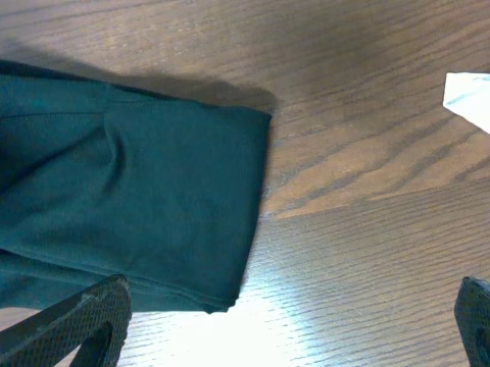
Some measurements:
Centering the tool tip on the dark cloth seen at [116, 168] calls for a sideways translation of 13.3 cm left.
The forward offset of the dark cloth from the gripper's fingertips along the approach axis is 15.7 cm.
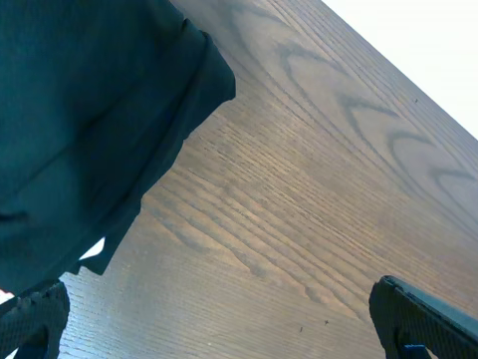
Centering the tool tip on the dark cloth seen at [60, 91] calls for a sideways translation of 9.8 cm left.
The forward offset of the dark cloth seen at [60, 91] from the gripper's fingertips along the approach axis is 12.9 cm.
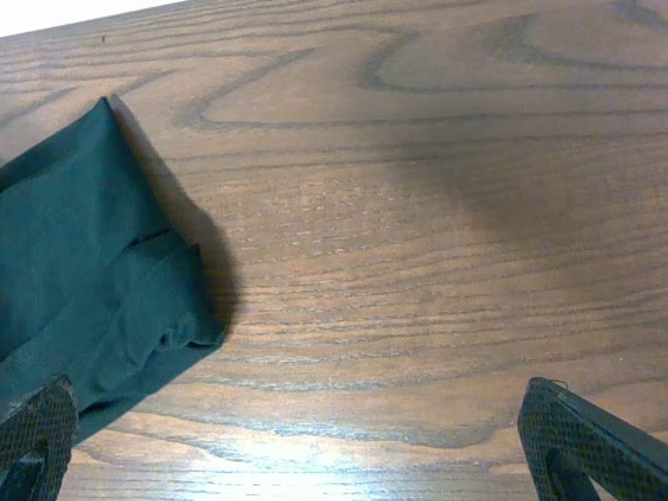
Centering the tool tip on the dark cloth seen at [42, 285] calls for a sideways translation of 18.2 cm left.
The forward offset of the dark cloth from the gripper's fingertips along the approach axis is 20.7 cm.
